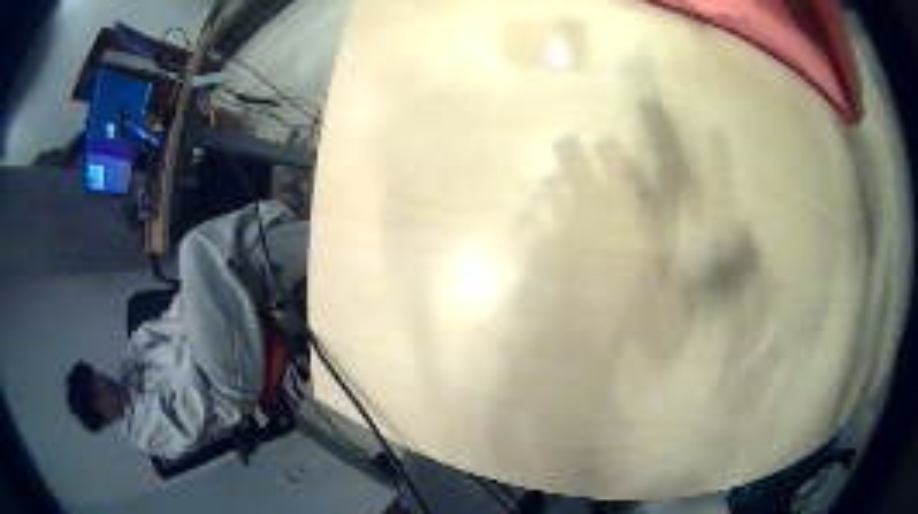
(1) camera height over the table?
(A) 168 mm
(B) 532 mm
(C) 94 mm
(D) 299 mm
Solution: (A)
